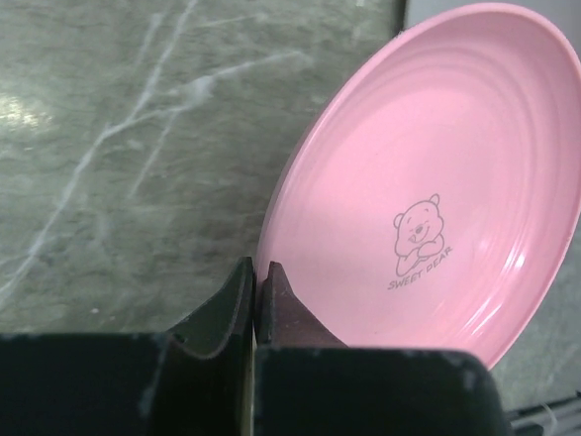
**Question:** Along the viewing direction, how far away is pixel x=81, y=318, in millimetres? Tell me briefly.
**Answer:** 215 millimeters or so.

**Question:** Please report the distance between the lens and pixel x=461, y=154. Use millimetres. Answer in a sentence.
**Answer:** It's about 188 millimeters away.

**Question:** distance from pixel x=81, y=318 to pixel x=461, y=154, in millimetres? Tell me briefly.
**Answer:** Roughly 221 millimeters in a straight line.

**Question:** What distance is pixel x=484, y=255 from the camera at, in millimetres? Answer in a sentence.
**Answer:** It's roughly 223 millimeters from the lens.

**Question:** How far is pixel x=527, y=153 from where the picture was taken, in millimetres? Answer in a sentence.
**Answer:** It's 205 millimeters away.

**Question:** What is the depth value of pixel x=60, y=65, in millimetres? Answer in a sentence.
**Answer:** It's about 199 millimeters away.

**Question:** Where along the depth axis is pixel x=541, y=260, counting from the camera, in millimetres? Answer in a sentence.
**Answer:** That's 226 millimeters.

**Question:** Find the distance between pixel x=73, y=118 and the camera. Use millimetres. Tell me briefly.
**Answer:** Roughly 204 millimeters.

